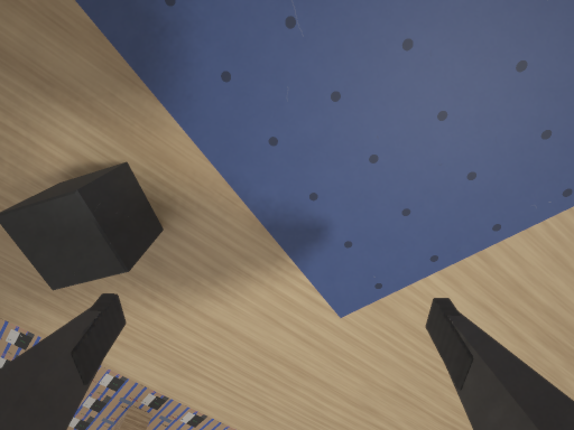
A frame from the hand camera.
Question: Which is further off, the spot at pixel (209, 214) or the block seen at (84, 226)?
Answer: The spot at pixel (209, 214).

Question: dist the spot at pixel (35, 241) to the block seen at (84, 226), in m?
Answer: Around 0.023 m.

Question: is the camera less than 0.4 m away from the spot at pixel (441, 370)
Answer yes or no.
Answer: Yes.

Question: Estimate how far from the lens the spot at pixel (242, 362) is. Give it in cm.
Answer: Around 20.0 cm.

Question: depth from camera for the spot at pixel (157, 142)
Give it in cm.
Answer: Around 13.9 cm.

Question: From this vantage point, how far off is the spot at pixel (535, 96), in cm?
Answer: Around 12.4 cm.

